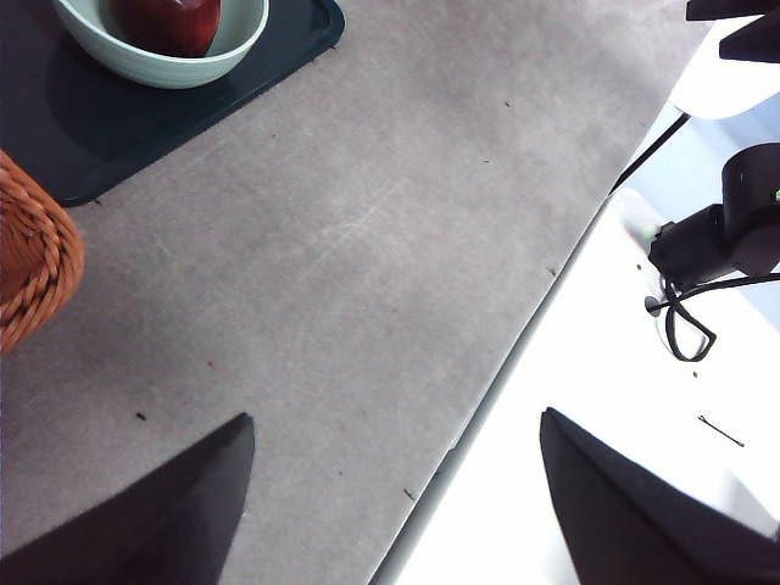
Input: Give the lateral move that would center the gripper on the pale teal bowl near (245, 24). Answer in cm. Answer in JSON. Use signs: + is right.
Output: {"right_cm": -9.6}
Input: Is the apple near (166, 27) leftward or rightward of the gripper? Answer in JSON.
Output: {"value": "left"}
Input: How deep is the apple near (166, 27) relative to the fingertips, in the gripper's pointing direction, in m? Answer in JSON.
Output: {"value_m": 0.244}
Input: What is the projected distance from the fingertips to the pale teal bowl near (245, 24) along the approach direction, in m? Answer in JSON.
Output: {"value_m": 0.277}
